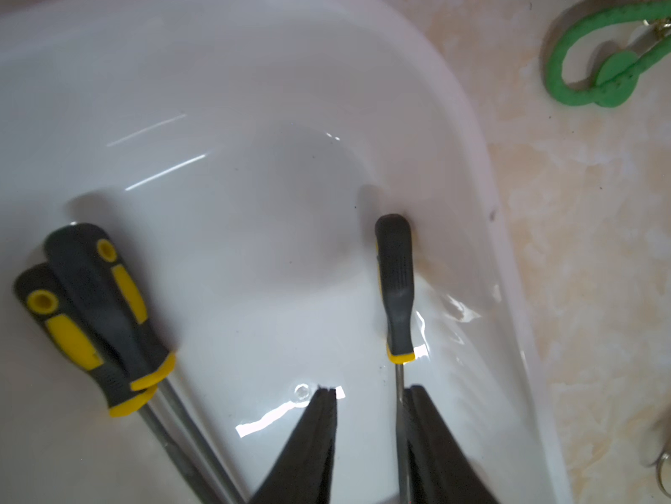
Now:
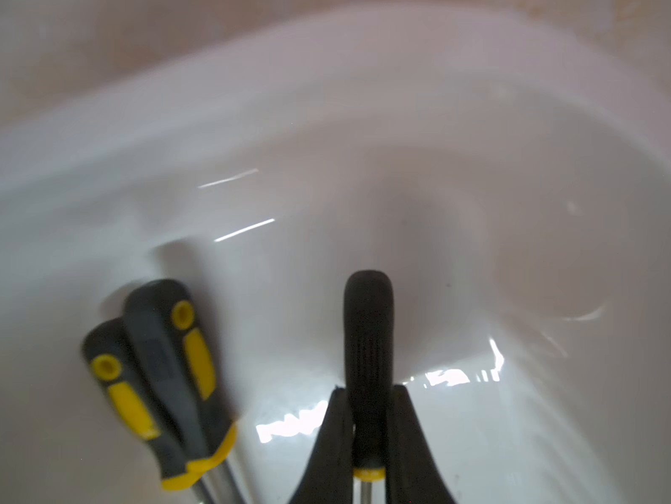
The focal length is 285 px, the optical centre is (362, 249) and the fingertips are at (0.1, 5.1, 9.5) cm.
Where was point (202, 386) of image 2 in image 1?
[135, 311]
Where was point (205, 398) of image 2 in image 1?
[140, 322]
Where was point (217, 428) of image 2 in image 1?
[156, 352]
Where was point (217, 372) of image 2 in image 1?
[148, 307]
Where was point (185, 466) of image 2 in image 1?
[129, 389]
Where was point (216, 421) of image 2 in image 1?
[154, 345]
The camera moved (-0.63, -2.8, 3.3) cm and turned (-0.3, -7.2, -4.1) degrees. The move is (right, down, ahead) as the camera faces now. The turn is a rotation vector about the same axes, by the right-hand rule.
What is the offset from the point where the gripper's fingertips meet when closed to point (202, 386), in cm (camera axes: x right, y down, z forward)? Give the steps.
Same point in image 1: (135, 311)
Lens distortion: small
With the camera's turn undone = (135, 311) rotated by (0.3, 7.2, 4.1) degrees = (185, 290)
Shift in y = 290 - 386 = -96 px
Pixels from centre = 290 - 249 = 41 px
Depth = (focal length * move down - pixels from centre * move ahead) / shift = (285 * (-2.8) - 41 * 3.3) / (-96) = (-798 - 135.3) / (-96) = -933.3 / (-96) = 9.7 cm
Right of the camera: about -5.5 cm
Down from the camera: about 4.4 cm
Offset = (right, down, depth) - fingertips = (-5.5, 4.4, 9.7) - (0.1, 5.1, 9.5) = (-5.6, -0.7, 0.2) cm
If I closed now, would that point be between the fingertips? no
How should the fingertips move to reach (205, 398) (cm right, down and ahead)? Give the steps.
Same point in image 1: (140, 322)
Lens distortion: small
With the camera's turn undone = (140, 322) rotated by (0.3, 7.2, 4.1) degrees = (189, 301)
Shift in y = 301 - 398 = -97 px
Pixels from centre = 301 - 249 = 52 px
Depth = (focal length * move down - pixels from centre * move ahead) / shift = (285 * (-2.8) - 52 * 3.3) / (-97) = (-798 - 171.6) / (-97) = -969.6 / (-97) = 10.0 cm
Right of the camera: about -5.5 cm
Down from the camera: about 4.9 cm
Offset = (right, down, depth) - fingertips = (-5.5, 4.9, 10.0) - (0.1, 5.1, 9.5) = (-5.6, -0.2, 0.5) cm
If I closed now, would that point be between the fingertips? no
